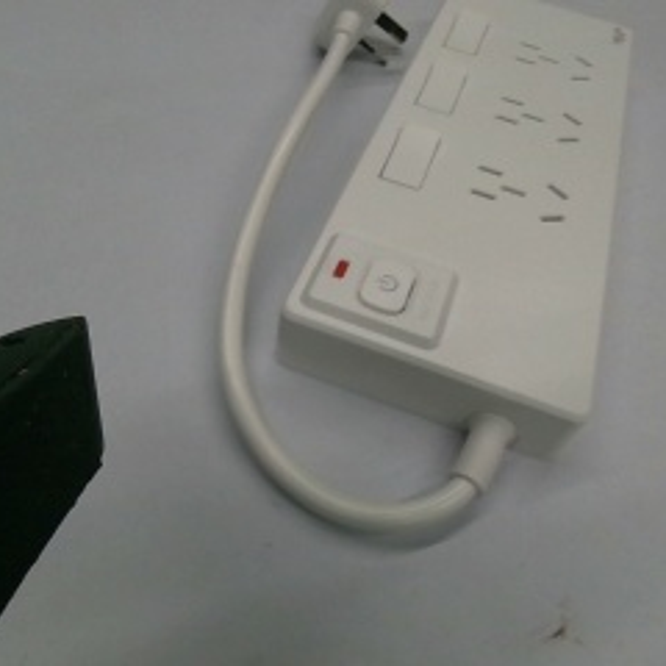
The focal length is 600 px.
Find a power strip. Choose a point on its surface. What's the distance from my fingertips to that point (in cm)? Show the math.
Where the fingertips would meet: at (404, 367), depth ≈ 11.2 cm
Power strip: at (470, 231), depth ≈ 18.5 cm
Forward = object depth - fingertip depth = 18.5 - 11.2 = 7.3 cm
Right of the fingertips ≈ 2.7 cm
Down from the fingertips ≈ -3.8 cm
Straight-line distance = sqrt(forward^2 + right^2 + down^2) = sqrt(7.3^2 + 2.7^2 + (-3.8)^2) = 8.7 cm
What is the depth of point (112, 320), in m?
0.180
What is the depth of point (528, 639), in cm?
14.4
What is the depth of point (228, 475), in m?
0.158
